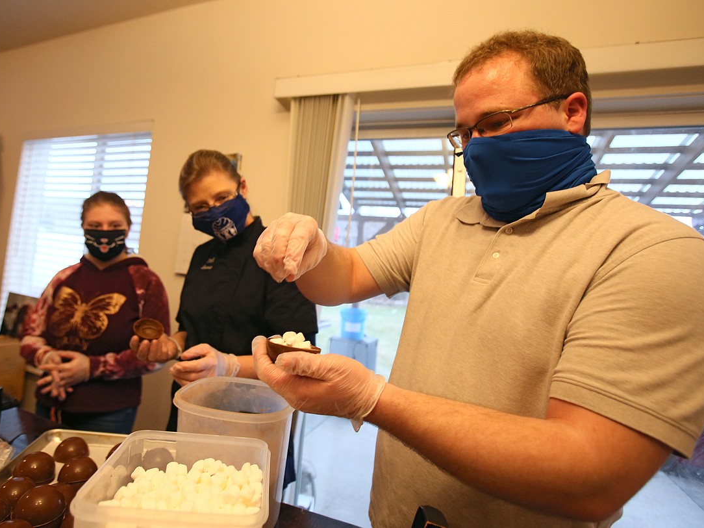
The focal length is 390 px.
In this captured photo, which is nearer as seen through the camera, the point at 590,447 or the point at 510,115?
the point at 590,447

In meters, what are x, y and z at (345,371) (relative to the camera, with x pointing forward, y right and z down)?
(0.72, -0.01, 0.20)

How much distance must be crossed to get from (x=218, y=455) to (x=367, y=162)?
6.29 ft

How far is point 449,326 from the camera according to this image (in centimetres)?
97

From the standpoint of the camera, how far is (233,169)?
1642 mm

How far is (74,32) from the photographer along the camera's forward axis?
3271 millimetres

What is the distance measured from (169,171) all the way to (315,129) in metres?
1.21

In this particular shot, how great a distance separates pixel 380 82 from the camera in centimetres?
201

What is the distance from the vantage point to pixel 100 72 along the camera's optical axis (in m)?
3.10

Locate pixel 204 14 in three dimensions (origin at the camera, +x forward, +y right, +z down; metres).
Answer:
(2.67, -1.02, -1.72)

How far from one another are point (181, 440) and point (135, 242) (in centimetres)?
252

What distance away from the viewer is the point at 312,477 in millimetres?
2272

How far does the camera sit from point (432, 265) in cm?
109

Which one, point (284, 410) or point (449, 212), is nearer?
point (284, 410)

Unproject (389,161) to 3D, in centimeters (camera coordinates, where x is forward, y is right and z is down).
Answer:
(234, 23, -62)

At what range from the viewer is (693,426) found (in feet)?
2.04

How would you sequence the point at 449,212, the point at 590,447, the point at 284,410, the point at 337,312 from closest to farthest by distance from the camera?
the point at 590,447
the point at 284,410
the point at 449,212
the point at 337,312

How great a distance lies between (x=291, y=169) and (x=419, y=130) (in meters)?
0.77

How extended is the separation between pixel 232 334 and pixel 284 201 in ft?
3.32

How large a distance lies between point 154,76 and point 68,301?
6.10ft

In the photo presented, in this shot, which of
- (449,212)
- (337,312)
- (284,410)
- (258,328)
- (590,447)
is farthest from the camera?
(337,312)

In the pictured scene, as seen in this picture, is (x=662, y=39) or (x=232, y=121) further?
(x=232, y=121)

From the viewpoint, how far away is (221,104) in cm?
256
